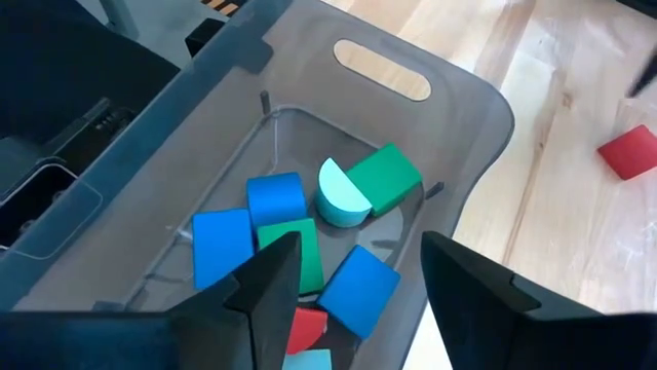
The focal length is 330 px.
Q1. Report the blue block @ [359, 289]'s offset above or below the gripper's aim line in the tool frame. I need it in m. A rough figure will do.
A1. down 0.05m

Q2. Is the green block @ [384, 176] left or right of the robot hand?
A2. right

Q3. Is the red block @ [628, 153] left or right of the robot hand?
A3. right

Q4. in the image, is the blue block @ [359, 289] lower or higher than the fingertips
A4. lower

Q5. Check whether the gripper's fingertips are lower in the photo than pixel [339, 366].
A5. no

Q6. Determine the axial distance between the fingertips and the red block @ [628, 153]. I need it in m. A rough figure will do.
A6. 0.14m

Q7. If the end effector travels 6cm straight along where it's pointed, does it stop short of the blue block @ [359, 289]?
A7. no

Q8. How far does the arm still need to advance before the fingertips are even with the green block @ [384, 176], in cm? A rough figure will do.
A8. 9cm

